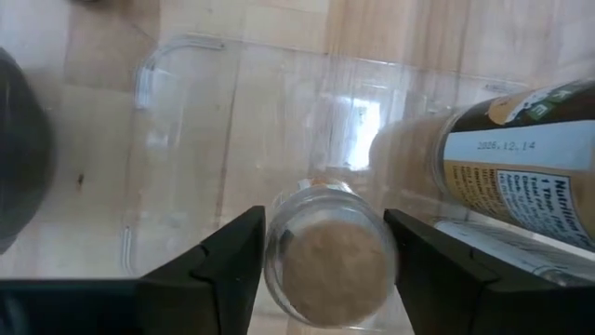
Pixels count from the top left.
Q: Checking: how far is the surface at (56,24) from the surface at (469,217) (inches)? Just the number.
A: 9.7
Q: how far the surface at (135,181) from the surface at (140,140)
Give it in inches. Just the number.
A: 0.9
Q: The surface at (468,27) is less than 12 in from camera, true?
A: yes
Q: How far from the camera would you say the surface at (140,140) is (inches)? Just the number.
A: 6.4
Q: Calculate the distance from the surface at (254,90) to the surface at (435,214). Give it in inches. Just the number.
A: 4.8
Q: What's the camera depth reading for the surface at (135,181) (inches)? Just the number.
A: 6.4
Q: What depth would a depth sensor at the camera report for the surface at (56,24) (inches)? Just the number.
A: 6.2
